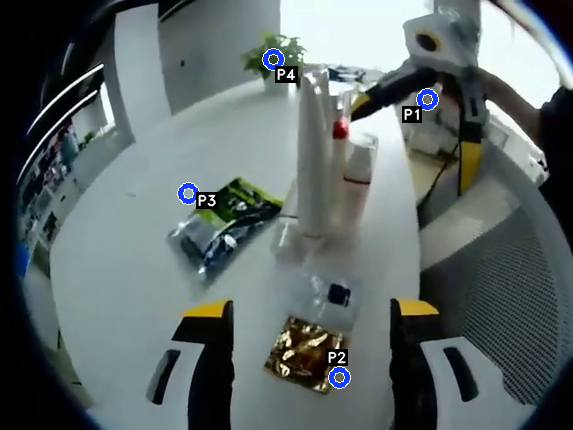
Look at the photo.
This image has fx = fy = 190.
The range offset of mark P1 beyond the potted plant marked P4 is 69 centimetres.
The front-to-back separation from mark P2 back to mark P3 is 17 centimetres.
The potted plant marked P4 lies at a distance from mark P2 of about 108 centimetres.
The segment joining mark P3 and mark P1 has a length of 216 centimetres.
